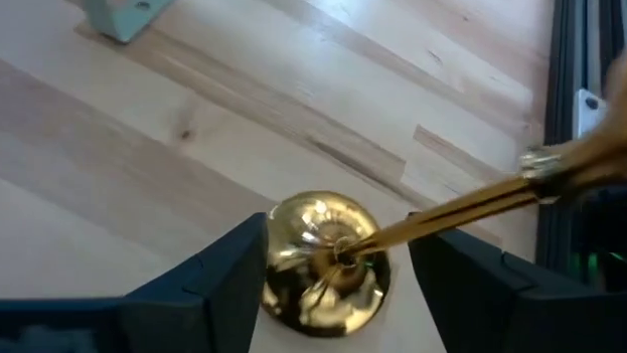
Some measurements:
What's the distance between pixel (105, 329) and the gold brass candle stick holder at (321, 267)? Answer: Straight line: 11.5 centimeters.
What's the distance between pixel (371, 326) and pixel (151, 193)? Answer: Straight line: 11.9 centimeters.
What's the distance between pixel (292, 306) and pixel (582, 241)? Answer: Straight line: 16.8 centimeters.
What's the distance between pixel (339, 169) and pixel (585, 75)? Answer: Straight line: 22.2 centimeters.
